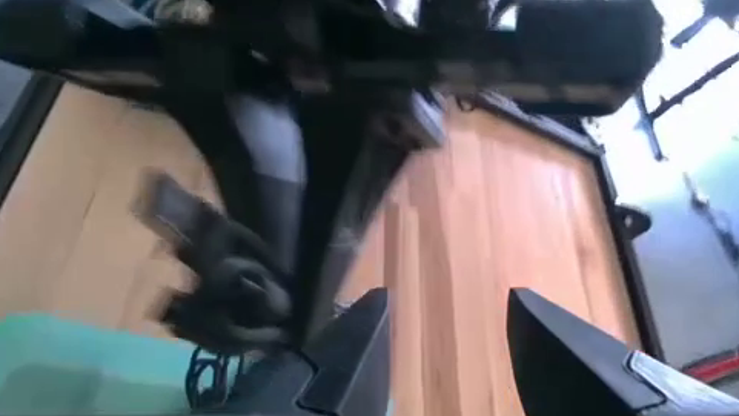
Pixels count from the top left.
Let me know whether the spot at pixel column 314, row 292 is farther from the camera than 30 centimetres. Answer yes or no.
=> No.
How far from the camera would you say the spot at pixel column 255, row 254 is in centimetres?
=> ~13.9 centimetres.
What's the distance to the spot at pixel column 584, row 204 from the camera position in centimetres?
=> ~74.9 centimetres.
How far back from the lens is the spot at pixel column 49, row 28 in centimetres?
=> ~13.9 centimetres.
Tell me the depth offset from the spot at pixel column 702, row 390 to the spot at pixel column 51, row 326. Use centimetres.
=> ~29.0 centimetres.
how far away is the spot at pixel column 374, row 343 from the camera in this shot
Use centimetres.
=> ~7.8 centimetres.
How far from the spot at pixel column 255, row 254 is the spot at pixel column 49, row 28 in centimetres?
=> ~8.1 centimetres.
